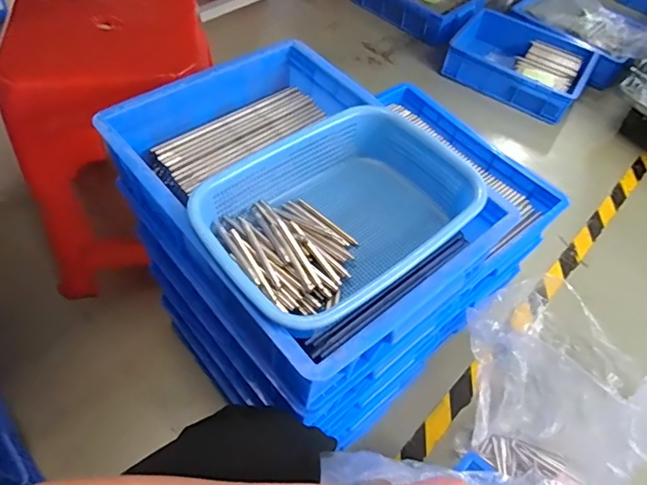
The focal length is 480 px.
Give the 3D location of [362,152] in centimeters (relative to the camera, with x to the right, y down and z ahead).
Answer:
(4.7, -11.0, 58.2)

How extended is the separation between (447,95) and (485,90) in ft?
0.36

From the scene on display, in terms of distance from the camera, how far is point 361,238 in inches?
21.87

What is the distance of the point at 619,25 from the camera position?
1.48 m

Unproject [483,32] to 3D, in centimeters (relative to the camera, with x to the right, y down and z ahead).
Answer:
(52.6, -69.4, 157.5)

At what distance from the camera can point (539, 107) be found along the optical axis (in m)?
1.40

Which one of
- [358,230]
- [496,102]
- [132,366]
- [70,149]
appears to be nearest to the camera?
[358,230]

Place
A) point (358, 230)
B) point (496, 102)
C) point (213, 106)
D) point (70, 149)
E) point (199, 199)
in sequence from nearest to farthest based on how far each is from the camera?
point (199, 199) < point (358, 230) < point (213, 106) < point (70, 149) < point (496, 102)

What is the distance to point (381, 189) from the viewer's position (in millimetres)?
573

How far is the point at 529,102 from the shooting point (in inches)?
55.21

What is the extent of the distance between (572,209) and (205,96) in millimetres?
958

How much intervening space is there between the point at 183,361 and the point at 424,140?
601mm

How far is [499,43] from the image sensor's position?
1.58 metres

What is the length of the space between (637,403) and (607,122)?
0.99m

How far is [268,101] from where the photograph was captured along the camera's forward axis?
2.217 feet

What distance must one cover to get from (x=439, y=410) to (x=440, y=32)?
120.4 centimetres

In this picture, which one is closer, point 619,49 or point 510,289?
point 510,289

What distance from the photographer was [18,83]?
2.094 feet

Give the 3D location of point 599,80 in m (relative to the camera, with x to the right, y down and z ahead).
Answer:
(0.864, -0.509, 1.504)

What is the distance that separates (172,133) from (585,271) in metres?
0.96

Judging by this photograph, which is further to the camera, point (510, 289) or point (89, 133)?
point (510, 289)

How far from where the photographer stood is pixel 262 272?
1.557 feet

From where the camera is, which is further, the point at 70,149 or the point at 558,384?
the point at 558,384
